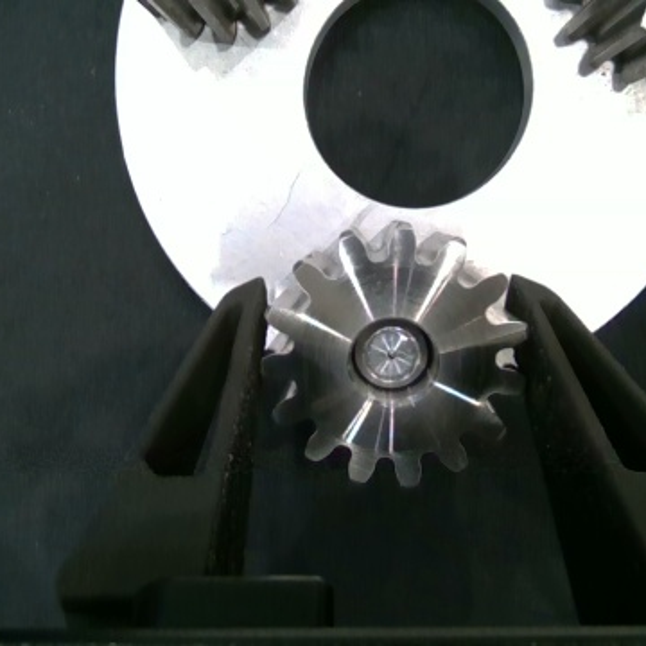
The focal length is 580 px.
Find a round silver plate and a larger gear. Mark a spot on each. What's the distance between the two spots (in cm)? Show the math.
Round silver plate: at (576, 221), depth ≈ 13.0 cm
Larger gear: at (397, 325), depth ≈ 10.3 cm
Difference in the image plane ≈ 4.9 cm
Depth difference = 13.0 - 10.3 = 2.7 cm
Distance = sqrt(difference in the image plane^2 + depth difference^2) = sqrt(4.9^2 + 2.7^2) = 5.6 cm
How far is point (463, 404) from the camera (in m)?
0.105
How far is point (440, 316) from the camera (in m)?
0.103
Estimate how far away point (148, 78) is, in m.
0.132
